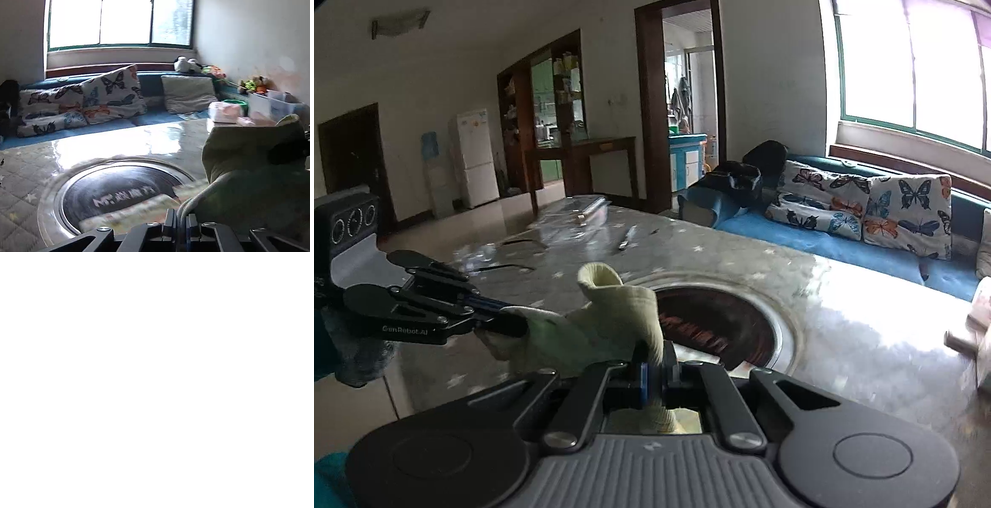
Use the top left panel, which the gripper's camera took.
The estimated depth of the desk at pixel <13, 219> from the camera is 30.2 centimeters.
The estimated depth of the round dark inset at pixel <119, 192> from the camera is 40.0 centimeters.
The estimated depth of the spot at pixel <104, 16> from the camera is 268.4 centimeters.
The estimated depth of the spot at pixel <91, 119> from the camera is 187.5 centimeters.
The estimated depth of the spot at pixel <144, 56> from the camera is 294.2 centimeters.
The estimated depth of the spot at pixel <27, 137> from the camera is 153.4 centimeters.
